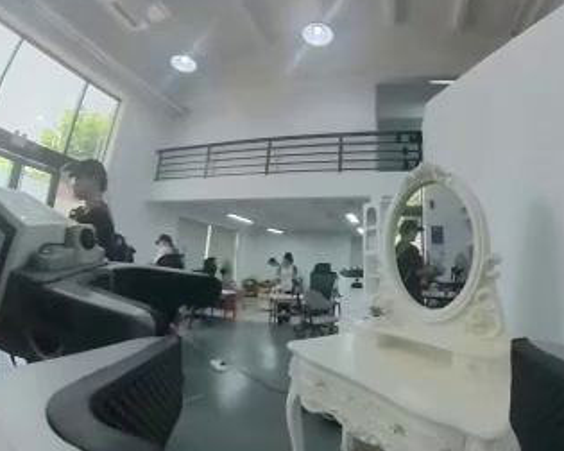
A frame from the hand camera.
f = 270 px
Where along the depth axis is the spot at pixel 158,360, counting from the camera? 7.7 cm.
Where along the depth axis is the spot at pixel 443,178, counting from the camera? 92.0 cm.
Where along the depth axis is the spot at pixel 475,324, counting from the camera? 77.9 cm.
